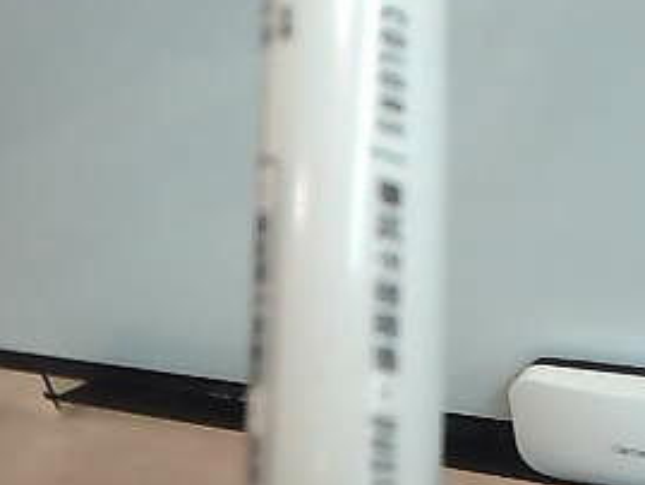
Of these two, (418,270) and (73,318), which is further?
(73,318)

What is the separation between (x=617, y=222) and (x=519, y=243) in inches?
2.03

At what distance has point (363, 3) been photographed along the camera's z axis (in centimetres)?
8.2

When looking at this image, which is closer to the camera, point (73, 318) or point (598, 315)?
point (598, 315)

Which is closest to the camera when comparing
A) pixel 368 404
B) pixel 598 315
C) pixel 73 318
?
pixel 368 404

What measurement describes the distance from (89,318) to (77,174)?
0.350 ft

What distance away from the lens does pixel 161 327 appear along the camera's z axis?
2.228ft

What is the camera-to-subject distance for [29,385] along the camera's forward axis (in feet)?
6.886

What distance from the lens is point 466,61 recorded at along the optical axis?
19.06 inches

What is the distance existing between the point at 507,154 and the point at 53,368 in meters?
0.387

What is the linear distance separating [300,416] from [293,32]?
2.9 cm

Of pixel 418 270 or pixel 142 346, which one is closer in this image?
pixel 418 270

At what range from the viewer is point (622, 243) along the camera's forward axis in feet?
1.599

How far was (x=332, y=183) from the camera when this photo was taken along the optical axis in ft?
0.265

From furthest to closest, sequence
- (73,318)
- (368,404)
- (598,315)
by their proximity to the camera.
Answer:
(73,318) → (598,315) → (368,404)

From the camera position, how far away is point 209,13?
1.782ft

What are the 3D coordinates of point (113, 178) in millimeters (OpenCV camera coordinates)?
(-116, -35, 633)

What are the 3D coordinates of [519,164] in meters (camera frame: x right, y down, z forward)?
(0.090, -0.036, 0.496)

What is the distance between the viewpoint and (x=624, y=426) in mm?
500

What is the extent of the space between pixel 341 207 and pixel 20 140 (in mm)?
603

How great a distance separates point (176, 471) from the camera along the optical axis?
175.9 cm

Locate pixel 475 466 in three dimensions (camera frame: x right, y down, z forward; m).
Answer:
(0.081, 0.119, 0.568)

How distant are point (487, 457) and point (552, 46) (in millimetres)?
224
